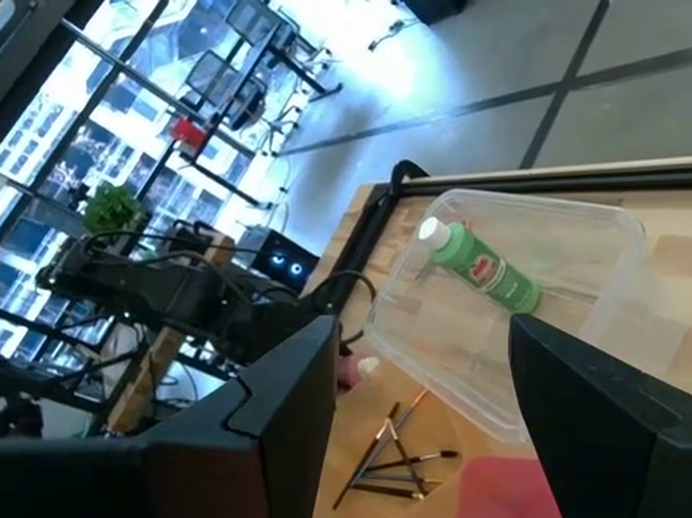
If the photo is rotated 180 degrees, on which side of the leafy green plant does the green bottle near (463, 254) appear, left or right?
left
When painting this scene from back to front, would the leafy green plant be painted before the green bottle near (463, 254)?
yes
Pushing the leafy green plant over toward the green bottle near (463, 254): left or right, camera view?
right
